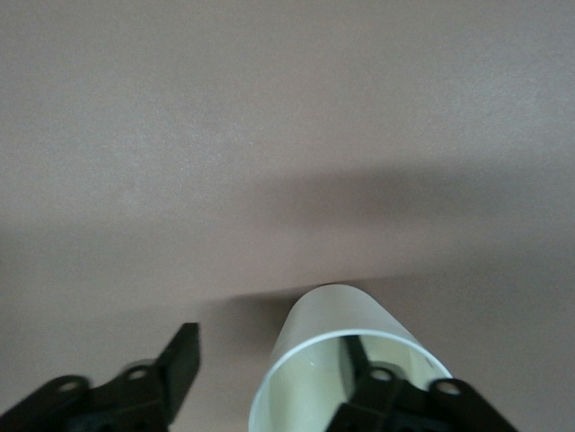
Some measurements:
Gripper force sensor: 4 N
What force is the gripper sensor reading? 4 N
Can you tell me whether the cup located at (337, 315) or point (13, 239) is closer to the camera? Should be the cup located at (337, 315).
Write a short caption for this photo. A robot gripper at a white cup
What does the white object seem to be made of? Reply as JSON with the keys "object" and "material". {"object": "white cup", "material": "plastic"}
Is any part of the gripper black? Yes, its fingers are.
